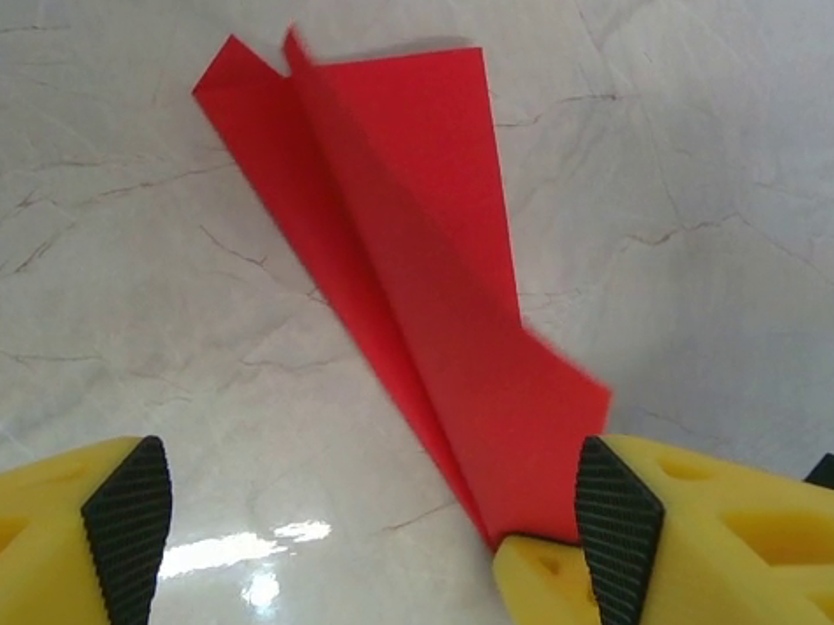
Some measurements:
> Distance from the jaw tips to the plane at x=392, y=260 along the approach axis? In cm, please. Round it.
8 cm
